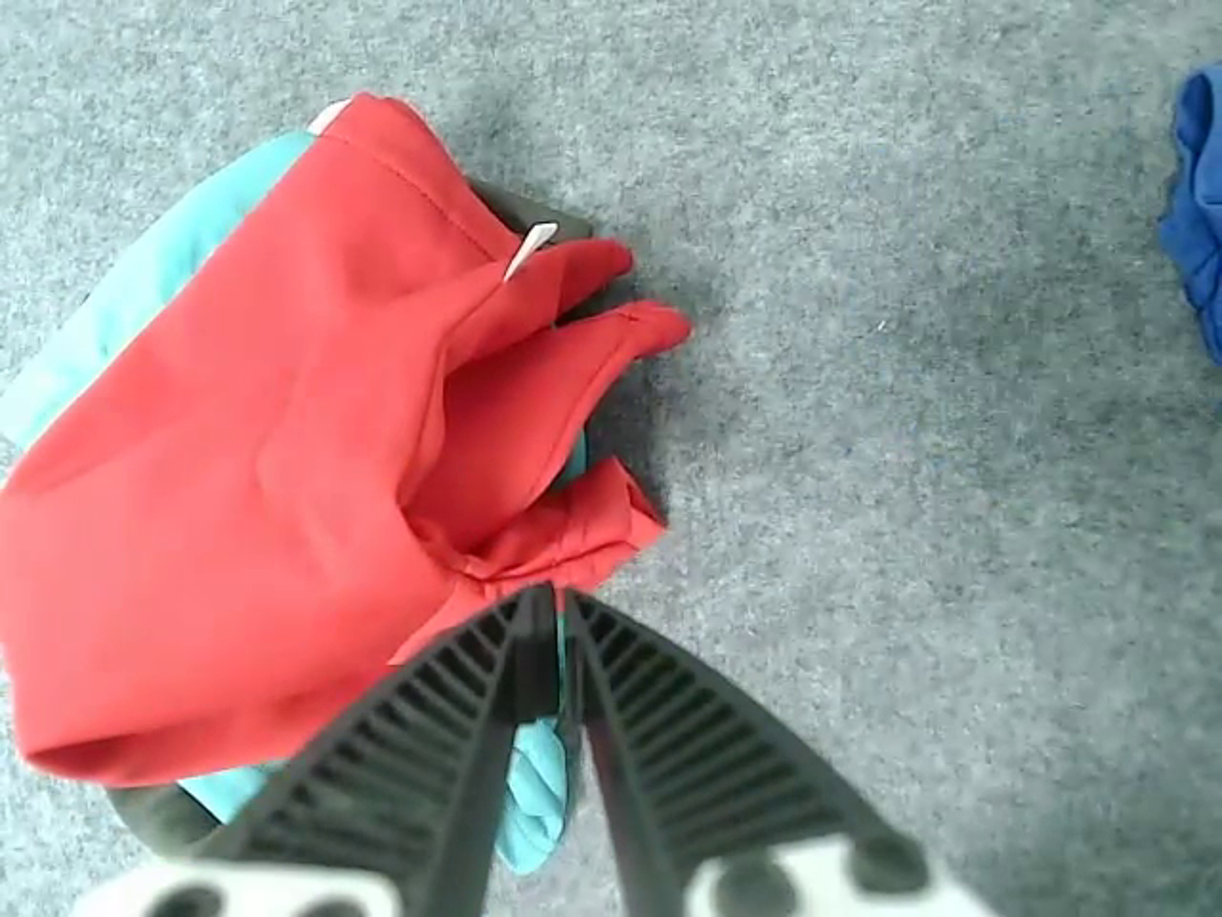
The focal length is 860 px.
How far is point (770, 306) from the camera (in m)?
0.29
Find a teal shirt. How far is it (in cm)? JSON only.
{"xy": [117, 325], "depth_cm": 27.8}
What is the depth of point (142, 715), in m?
0.18
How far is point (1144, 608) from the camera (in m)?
0.25
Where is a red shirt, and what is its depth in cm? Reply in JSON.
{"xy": [251, 480], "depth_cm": 17.5}
